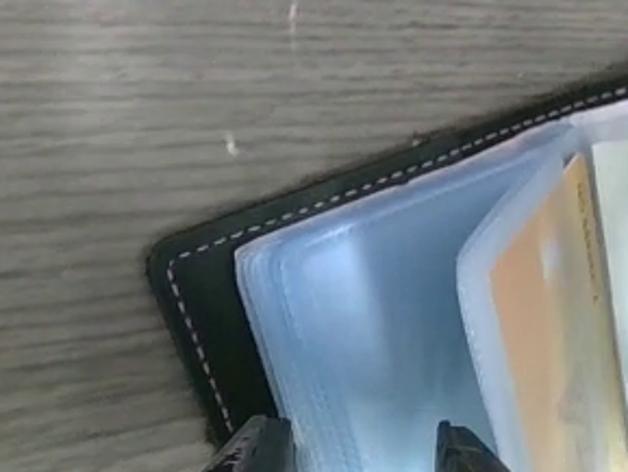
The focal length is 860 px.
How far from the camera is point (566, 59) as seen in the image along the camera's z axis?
6.47 inches

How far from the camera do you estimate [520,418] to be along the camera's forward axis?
0.15 m

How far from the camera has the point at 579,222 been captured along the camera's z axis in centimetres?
15.8

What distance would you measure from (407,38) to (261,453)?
0.07m

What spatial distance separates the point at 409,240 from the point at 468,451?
0.04 m

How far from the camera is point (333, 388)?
0.14 meters

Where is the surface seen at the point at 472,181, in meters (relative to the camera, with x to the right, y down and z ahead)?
(0.028, -0.009, 0.148)

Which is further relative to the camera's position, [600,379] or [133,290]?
[600,379]

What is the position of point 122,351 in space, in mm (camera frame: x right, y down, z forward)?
(-31, 19, 140)

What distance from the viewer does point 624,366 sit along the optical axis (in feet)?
0.56

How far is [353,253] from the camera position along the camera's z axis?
14.3 centimetres

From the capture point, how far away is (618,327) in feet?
0.56

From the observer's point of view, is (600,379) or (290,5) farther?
(600,379)

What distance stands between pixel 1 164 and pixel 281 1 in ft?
0.16

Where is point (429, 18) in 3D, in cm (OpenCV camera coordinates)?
(2.0, -3.7, 15.2)

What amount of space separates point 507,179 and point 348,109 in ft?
0.10

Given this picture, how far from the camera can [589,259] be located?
0.530 feet

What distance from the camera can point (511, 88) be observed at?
16.1cm

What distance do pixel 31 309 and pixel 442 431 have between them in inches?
2.67
